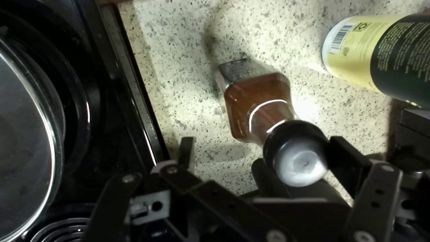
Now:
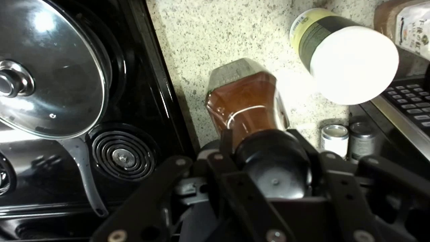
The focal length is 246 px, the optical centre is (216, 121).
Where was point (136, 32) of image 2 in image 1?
[108, 53]
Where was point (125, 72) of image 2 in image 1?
[88, 121]
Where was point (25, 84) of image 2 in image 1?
out of view
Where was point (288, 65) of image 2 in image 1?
[319, 92]
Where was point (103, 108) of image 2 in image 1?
[52, 190]
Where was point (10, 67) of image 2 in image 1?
out of view
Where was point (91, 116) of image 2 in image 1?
[27, 204]
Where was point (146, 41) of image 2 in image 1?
[125, 69]
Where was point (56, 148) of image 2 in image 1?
out of view
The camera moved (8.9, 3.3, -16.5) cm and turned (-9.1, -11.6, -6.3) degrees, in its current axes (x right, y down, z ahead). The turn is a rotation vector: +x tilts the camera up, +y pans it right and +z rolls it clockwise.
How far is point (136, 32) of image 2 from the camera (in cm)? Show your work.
Same point in image 1: (108, 53)
Lens distortion: small
Without the rotation = (108, 53) rotated by (9.1, 11.6, 6.3) degrees = (169, 6)
Shift in x = 169 − 136 = 33 px
Pixels from centre = 169 − 216 = -47 px
Depth = (focal length × move right − pixels from centre × move ahead) / shift = (246 × 8.9 − (-47) × (-16.5)) / 33 = (2189.4 − 775.5) / 33 = 1413.9 / 33 = 42.8 cm
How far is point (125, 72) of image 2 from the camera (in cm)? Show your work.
Same point in image 1: (88, 121)
Lens distortion: small
Without the rotation = (88, 121) rotated by (9.1, 11.6, 6.3) degrees = (147, 72)
Shift in x = 147 − 125 = 22 px
Pixels from centre = 147 − 216 = -69 px
Depth = (focal length × move right − pixels from centre × move ahead) / shift = (246 × 8.9 − (-69) × (-16.5)) / 22 = (2189.4 − 1138.5) / 22 = 1050.9 / 22 = 47.8 cm
